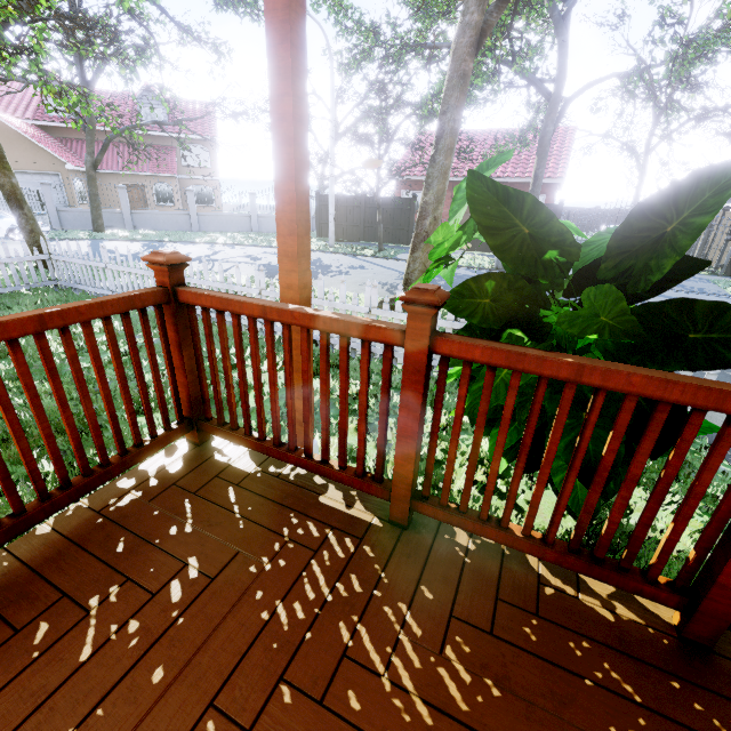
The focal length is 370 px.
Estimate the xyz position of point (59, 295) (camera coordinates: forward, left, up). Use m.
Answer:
(7.68, 6.42, 1.48)

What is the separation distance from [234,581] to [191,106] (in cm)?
4071

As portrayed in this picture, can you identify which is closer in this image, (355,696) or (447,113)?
(355,696)

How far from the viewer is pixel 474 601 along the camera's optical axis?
1.38 m

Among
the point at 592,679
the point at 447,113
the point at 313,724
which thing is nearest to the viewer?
the point at 313,724

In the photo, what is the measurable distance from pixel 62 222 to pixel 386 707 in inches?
1119

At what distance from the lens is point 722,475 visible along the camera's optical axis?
3414 mm

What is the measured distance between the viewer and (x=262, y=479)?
1927 mm

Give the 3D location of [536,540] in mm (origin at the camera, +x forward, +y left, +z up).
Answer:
(1421, -664, -682)

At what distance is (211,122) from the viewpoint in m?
30.7

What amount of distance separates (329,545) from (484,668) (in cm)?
70

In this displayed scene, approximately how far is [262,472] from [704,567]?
6.10 ft

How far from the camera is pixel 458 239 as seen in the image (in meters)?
2.41

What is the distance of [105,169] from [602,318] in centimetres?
3545

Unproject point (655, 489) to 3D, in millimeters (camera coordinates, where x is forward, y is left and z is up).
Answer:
(1177, -932, -399)

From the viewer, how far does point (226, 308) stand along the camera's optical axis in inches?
65.8

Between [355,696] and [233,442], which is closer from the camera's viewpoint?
[355,696]

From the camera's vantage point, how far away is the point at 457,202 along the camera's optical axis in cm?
235

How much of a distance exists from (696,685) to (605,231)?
1.70 meters

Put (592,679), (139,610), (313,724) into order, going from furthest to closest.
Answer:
(139,610), (592,679), (313,724)

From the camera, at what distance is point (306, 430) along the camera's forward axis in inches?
69.1

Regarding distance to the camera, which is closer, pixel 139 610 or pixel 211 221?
pixel 139 610

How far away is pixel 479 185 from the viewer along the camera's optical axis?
4.68 feet
